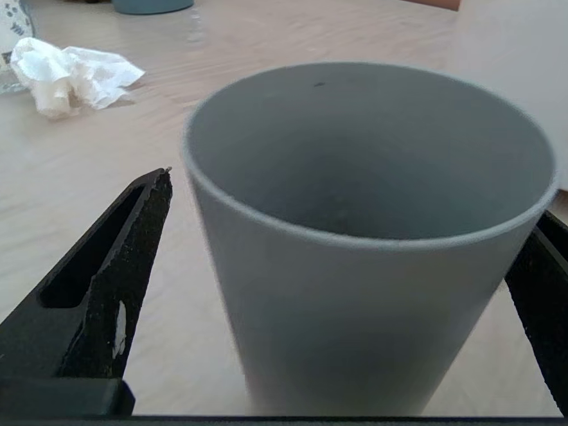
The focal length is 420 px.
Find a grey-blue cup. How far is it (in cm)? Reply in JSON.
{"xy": [372, 171], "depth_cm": 12.7}
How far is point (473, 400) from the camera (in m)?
0.15
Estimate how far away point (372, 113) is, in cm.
11.7
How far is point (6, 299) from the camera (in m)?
0.19
